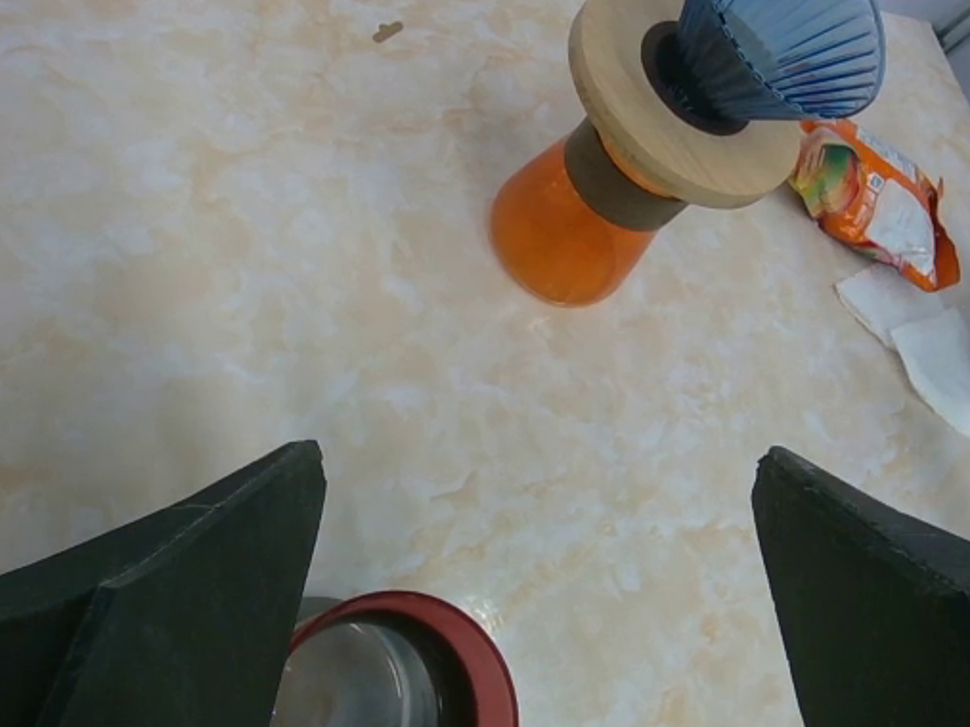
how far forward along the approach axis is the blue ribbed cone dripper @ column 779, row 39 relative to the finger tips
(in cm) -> Close to 23.9 cm.
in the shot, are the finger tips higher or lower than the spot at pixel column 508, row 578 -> The finger tips are higher in the shot.
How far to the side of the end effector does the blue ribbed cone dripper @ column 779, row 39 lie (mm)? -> About 106 mm to the right.
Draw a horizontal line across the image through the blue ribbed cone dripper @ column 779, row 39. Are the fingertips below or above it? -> The fingertips appear below the blue ribbed cone dripper @ column 779, row 39 in the image.
